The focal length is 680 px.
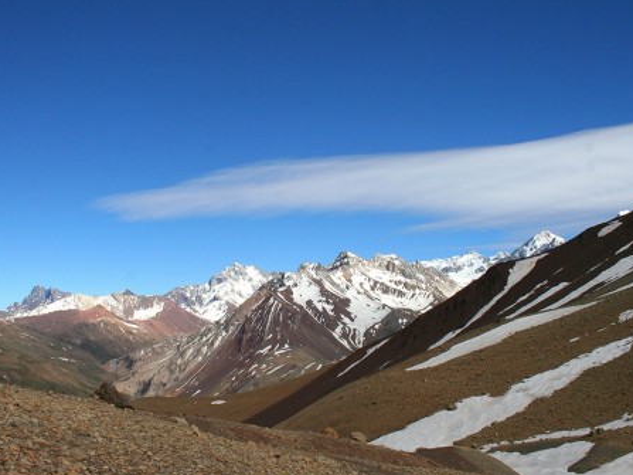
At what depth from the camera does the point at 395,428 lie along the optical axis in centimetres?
6431

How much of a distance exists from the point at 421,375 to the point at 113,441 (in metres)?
65.8

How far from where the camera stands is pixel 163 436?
19363 mm

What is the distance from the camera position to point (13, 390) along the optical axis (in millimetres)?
20963

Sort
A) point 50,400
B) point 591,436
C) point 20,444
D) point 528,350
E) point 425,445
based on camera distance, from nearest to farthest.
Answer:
point 20,444 < point 50,400 < point 591,436 < point 425,445 < point 528,350

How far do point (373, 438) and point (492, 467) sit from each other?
1088 inches

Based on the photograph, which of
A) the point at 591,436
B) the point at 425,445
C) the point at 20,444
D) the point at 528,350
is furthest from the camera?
the point at 528,350

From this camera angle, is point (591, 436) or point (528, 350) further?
point (528, 350)

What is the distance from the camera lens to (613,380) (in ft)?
178

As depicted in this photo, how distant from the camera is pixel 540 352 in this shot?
69.4m

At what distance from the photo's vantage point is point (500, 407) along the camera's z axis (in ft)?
194

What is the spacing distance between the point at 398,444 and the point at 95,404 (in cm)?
4109

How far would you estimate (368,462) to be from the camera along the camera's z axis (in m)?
26.9

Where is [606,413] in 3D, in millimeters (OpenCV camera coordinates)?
(20595, 12495, 49034)

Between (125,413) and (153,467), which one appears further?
(125,413)

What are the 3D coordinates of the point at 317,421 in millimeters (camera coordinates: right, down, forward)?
(132, 21149, 77549)

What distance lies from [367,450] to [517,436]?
2367cm

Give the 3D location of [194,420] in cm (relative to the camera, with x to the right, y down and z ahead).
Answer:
(-530, 794, 2909)

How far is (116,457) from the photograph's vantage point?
15.1 metres

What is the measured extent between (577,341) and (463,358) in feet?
49.5

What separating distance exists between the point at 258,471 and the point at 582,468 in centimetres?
2722

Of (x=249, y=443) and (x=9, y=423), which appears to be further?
(x=249, y=443)

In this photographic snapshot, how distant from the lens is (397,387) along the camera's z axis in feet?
254
